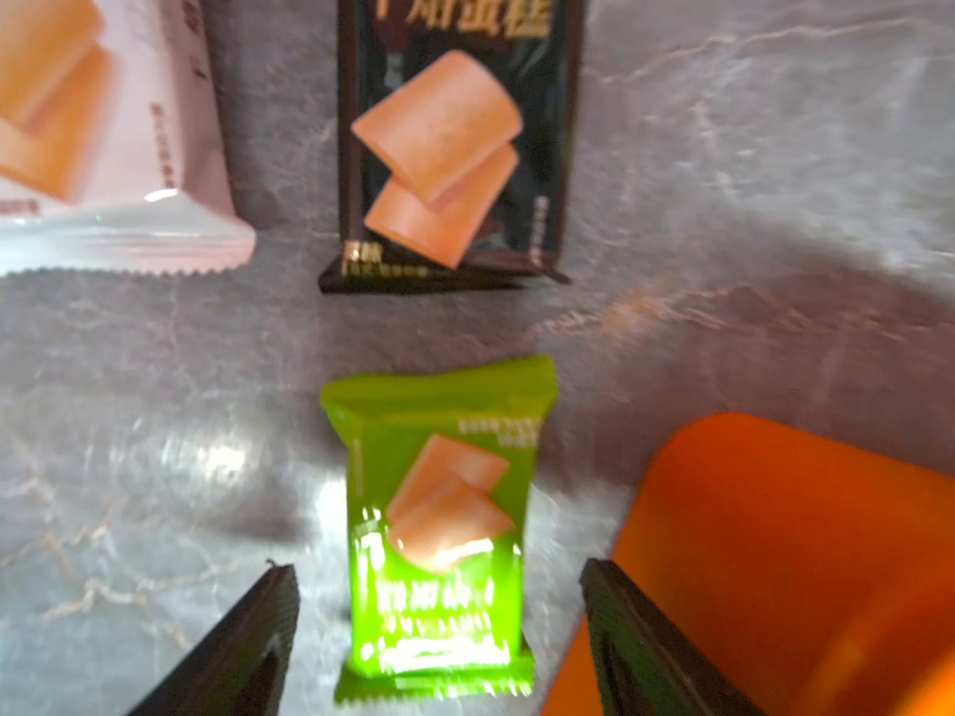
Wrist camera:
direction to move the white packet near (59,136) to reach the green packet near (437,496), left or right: right
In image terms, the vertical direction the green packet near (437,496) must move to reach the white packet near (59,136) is up.
